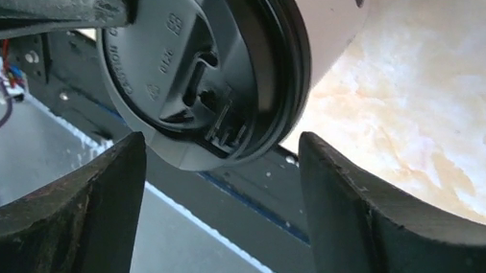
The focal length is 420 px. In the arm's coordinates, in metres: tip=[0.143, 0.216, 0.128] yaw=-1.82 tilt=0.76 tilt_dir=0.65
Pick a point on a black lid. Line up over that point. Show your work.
Black lid: pixel (201, 63)
Where the gripper would land: (222, 137)
Gap right in the image: about -0.006 m
Gap up in the image: about 0.028 m
Image right, in the arm's axes = (cos(yaw), sin(yaw)) = (cos(-1.82), sin(-1.82)) = (-0.247, -0.969)
Image up, in the arm's axes = (-sin(yaw), cos(yaw)) = (0.969, -0.247)
Move = gap right * image right + gap up * image up = -0.006 * (-0.247, -0.969) + 0.028 * (0.969, -0.247) = (0.029, -0.001) m
New position = tip + move = (0.143, 0.216) + (0.029, -0.001) = (0.172, 0.215) m
Length of the move = sqrt(0.029^2 + (-0.001)^2) = 0.029 m
Lined up already (within 0.02 m)? 0.029 >= 0.02, so no
